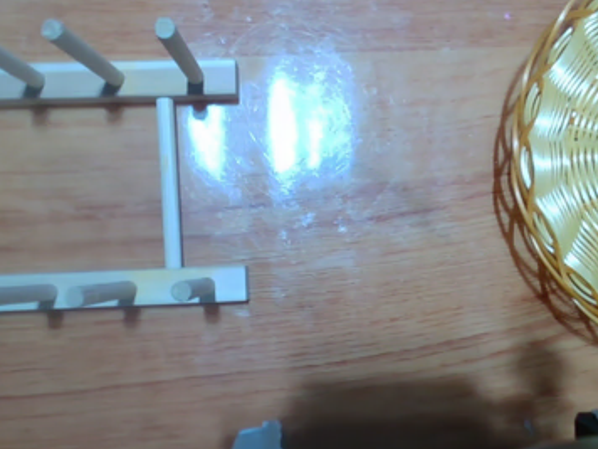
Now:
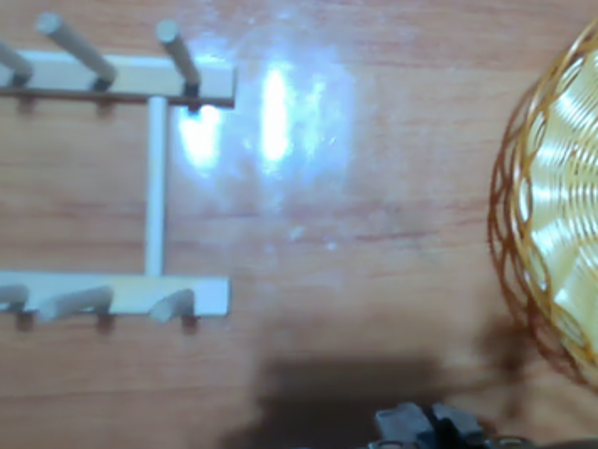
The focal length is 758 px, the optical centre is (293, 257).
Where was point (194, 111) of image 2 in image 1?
[200, 110]
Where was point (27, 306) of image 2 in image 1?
[56, 304]
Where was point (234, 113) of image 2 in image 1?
[239, 109]
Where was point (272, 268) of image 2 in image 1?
[287, 254]
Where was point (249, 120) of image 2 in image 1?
[254, 114]
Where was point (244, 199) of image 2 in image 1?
[254, 190]
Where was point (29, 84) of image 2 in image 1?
[41, 95]
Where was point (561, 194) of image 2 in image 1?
[563, 161]
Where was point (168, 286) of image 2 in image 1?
[188, 276]
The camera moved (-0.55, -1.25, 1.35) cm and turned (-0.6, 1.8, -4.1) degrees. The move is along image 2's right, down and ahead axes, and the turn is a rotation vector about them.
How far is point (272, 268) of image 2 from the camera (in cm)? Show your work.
Match in image 1: (287, 254)
Lens distortion: small
With the camera's turn undone = (287, 254) rotated by (0.6, -1.8, 4.1) degrees = (264, 245)
Parallax in y = 245 - 268 = -23 px
Pixels from centre = 245 - 257 = -12 px
Depth = (focal length × move down - pixels from centre × move ahead) / parallax = (758 × (-1.25) - (-12) × 1.35) / (-23) = (-947.5 - (-16.2)) / (-23) = -931.3 / (-23) = 40.5 cm
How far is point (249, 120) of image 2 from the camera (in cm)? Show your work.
Match in image 1: (254, 114)
Lens distortion: small
With the camera's turn undone = (254, 114) rotated by (0.6, -1.8, 4.1) degrees = (241, 102)
Parallax in y = 102 - 120 = -18 px
Pixels from centre = 102 - 257 = -155 px
Depth = (focal length × move down - pixels from centre × move ahead) / parallax = (758 × (-1.25) - (-155) × 1.35) / (-18) = (-947.5 - (-209.25)) / (-18) = -738.25 / (-18) = 41.0 cm
